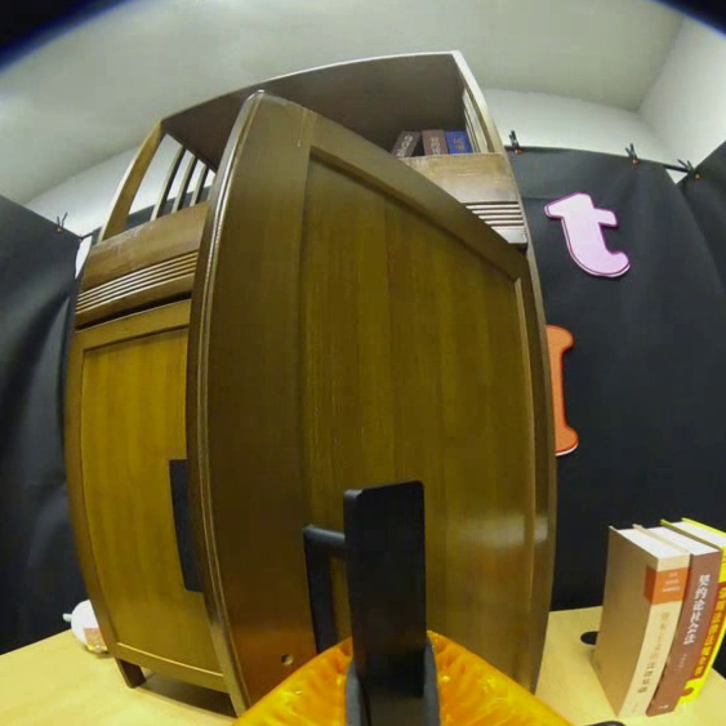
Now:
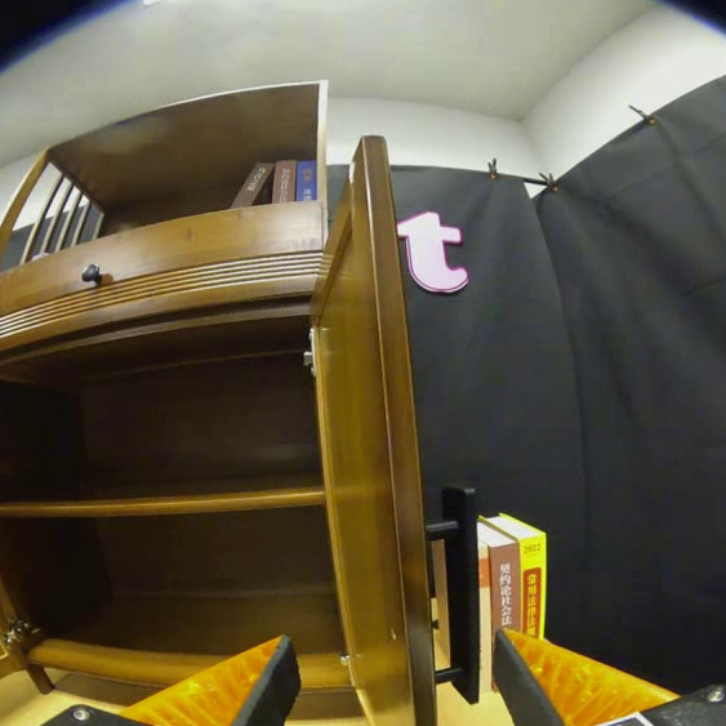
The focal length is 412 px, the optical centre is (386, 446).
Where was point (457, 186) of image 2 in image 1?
[599, 169]
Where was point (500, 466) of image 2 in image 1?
[672, 467]
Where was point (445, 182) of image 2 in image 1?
[587, 165]
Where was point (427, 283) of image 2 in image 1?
[588, 265]
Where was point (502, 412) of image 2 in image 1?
[672, 409]
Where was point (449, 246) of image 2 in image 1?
[606, 229]
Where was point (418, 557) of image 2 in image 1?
moved
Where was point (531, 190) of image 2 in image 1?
[674, 176]
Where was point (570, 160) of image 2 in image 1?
[704, 148]
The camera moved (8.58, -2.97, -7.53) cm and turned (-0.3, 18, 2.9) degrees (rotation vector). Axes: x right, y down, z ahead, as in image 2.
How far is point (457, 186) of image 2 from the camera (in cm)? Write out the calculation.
Match in image 1: (599, 169)
Lens distortion: too large to triangulate
Estimated depth ≈ 106.8 cm
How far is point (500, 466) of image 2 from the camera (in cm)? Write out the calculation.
Match in image 1: (672, 467)
Lens distortion: too large to triangulate
Estimated depth ≈ 106.3 cm
